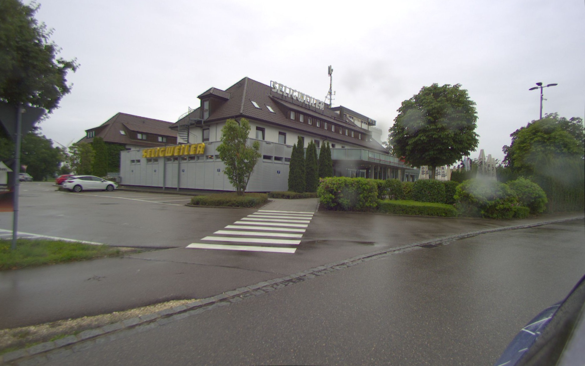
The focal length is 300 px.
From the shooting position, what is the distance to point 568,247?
6.97 meters

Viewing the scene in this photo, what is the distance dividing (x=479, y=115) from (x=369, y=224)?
12.4 metres

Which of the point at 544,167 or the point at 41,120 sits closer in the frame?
the point at 41,120

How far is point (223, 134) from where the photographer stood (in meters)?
15.5

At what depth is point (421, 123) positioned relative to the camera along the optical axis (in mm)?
17391

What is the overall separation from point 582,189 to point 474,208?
10.5m

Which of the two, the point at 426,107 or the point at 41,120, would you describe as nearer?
the point at 41,120

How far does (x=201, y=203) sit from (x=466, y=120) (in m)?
15.3

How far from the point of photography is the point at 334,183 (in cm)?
1355

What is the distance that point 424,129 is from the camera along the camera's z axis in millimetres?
18029

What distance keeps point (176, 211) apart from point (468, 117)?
16343 mm

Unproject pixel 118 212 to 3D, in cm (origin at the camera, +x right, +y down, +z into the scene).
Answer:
(-621, 116, 1101)

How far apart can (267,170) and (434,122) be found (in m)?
11.2

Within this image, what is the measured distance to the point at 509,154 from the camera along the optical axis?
34.1 metres

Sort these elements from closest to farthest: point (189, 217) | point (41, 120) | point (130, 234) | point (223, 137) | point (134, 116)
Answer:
1. point (41, 120)
2. point (130, 234)
3. point (189, 217)
4. point (223, 137)
5. point (134, 116)

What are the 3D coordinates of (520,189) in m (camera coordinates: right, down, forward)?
(11.28, 0.46, 14.71)

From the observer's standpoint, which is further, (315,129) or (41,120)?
(315,129)

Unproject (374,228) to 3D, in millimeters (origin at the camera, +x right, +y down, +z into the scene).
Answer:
(2595, 1426, 9125)

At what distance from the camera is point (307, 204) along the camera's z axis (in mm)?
15332

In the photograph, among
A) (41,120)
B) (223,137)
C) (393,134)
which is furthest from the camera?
(393,134)

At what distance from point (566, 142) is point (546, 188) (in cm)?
1104

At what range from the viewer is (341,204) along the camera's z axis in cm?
1370

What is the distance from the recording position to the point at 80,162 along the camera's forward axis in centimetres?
2989
